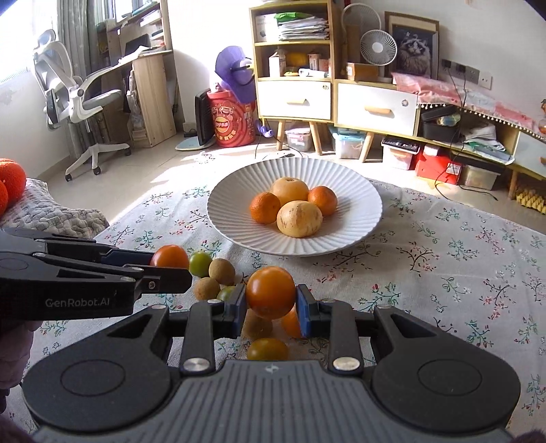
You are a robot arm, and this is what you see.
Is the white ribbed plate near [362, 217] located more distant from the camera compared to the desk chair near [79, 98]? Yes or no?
no
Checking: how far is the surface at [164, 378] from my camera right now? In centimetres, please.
Estimated at 4.8 cm.
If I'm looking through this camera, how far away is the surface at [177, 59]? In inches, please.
The surface at [177, 59] sits about 54.6 in away.
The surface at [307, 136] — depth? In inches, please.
Its depth is about 47.3 in.
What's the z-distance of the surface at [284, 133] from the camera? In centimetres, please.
It's about 124.5 cm away.
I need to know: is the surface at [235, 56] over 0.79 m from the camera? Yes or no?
yes
